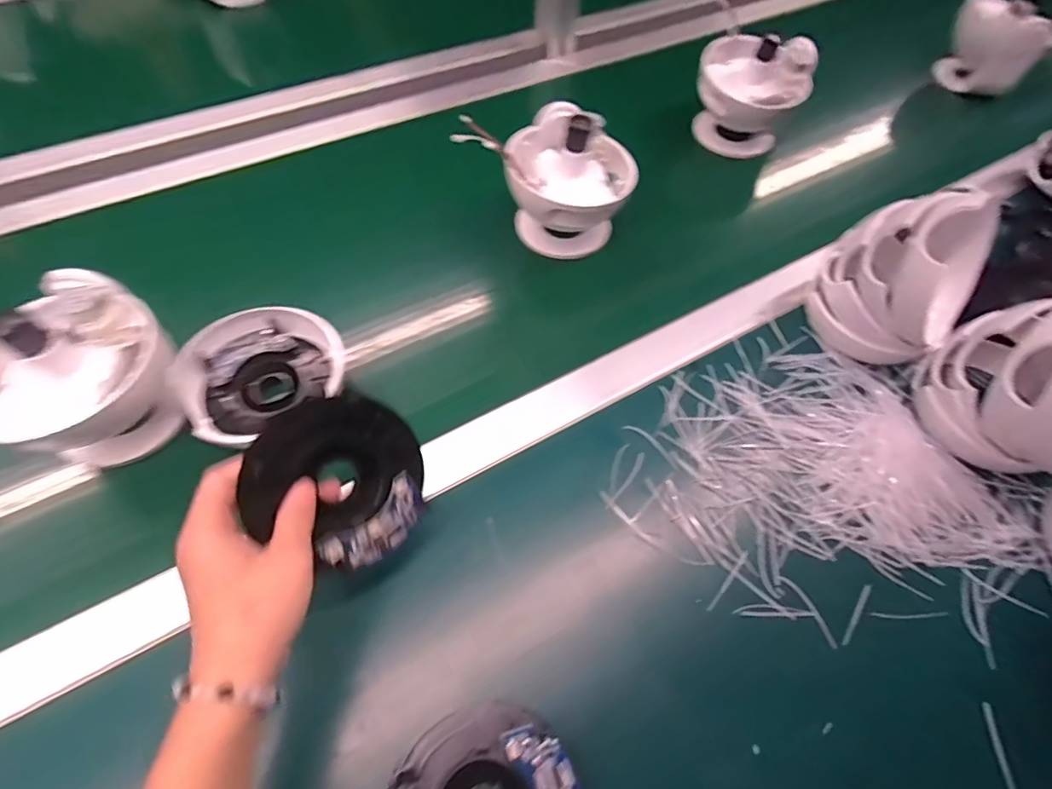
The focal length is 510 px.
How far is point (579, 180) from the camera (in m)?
0.436
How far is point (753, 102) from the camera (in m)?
0.543
